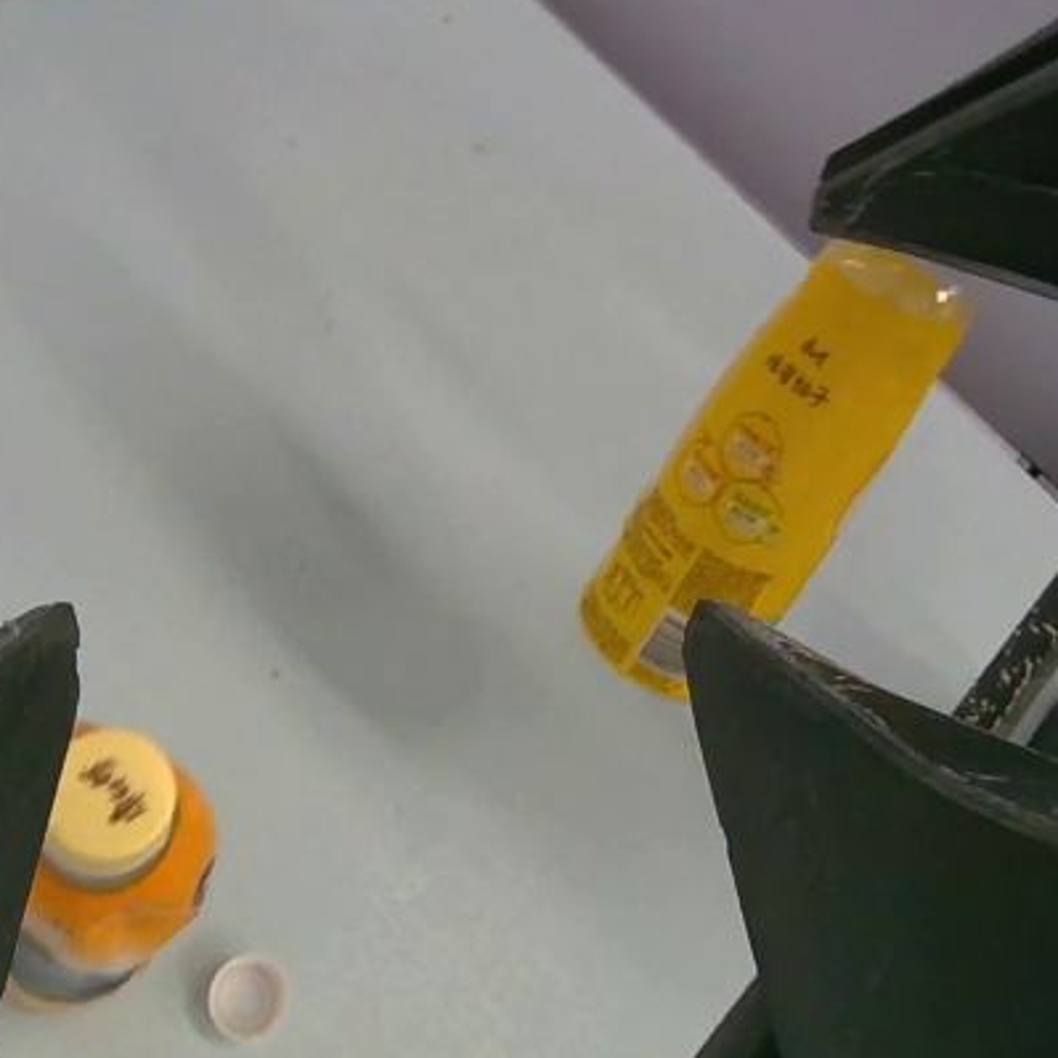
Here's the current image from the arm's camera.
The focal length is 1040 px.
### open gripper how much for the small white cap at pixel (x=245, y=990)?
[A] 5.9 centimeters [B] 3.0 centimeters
[B]

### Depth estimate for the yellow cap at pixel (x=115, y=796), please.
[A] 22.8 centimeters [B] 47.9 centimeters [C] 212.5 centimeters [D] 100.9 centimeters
[A]

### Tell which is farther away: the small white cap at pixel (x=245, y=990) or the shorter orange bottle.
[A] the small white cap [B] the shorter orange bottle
[A]

